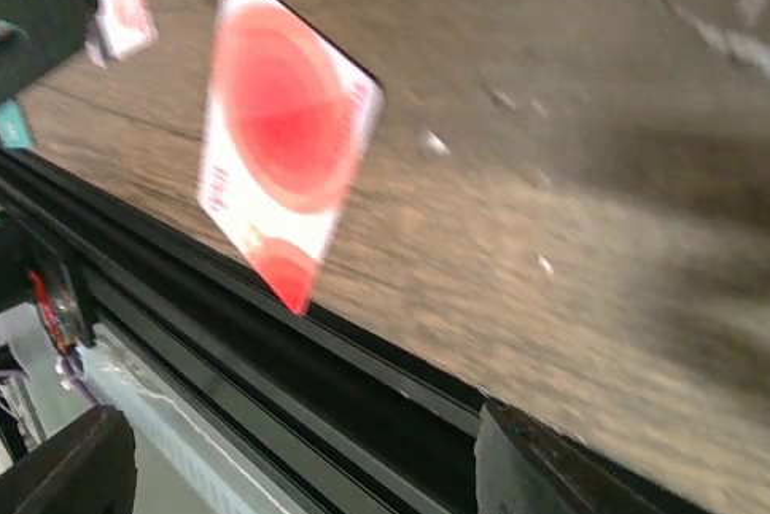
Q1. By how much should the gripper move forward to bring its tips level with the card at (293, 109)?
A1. About 3.1 inches along the axis.

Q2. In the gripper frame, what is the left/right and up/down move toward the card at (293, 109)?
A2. Go 0.1 inches to the left and 1.2 inches up.

